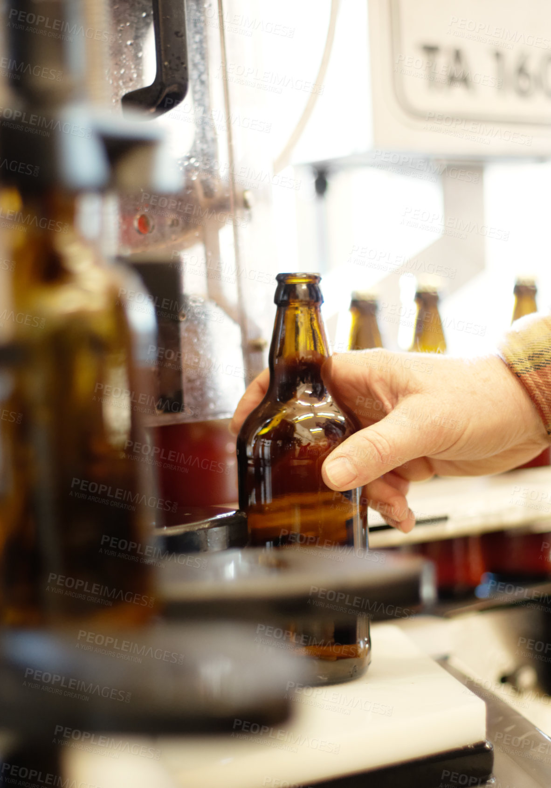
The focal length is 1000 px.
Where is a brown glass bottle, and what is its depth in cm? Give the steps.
Position in the image: (300, 459)
Endpoints: (281, 273), (328, 680)
Size in the image = sqrt((328 - 281)^2 + (680 - 273)^2) = 410 px
Real size: about 20.3 cm
Distance = focal length * real size / size in the image = 1000 * 20.3 / 410 = 49.5 cm
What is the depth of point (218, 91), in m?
0.592
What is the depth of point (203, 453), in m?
0.585
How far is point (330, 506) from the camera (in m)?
0.499
